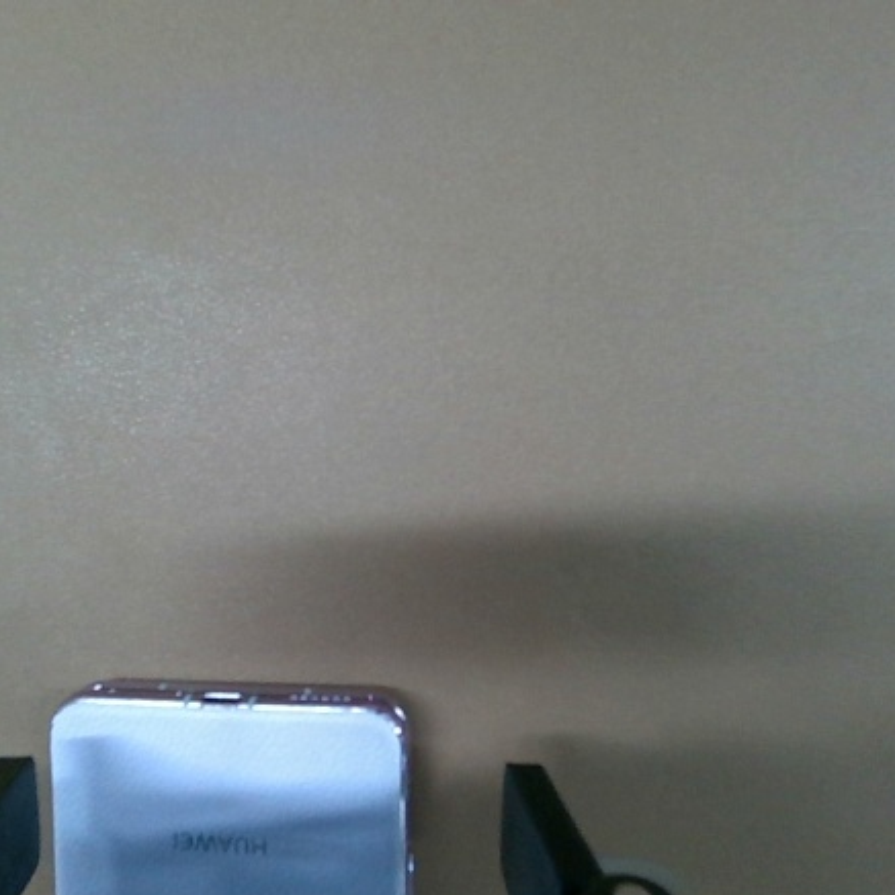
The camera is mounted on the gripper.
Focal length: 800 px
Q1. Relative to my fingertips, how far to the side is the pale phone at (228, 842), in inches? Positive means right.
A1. -0.4

